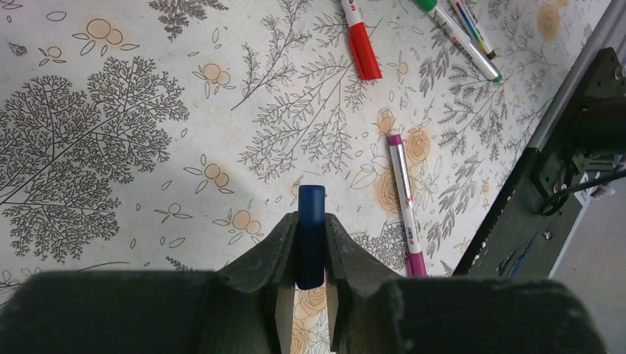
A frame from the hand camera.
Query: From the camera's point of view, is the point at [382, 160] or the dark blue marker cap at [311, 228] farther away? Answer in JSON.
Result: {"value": "point at [382, 160]"}
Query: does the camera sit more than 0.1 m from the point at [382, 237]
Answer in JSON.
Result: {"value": true}
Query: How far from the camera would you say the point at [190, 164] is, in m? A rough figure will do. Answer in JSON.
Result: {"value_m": 0.19}
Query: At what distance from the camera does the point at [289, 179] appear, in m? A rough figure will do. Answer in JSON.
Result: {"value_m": 0.22}
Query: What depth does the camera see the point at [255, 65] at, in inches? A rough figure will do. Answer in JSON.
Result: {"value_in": 8}
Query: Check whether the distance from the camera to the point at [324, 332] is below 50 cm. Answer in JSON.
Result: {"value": true}
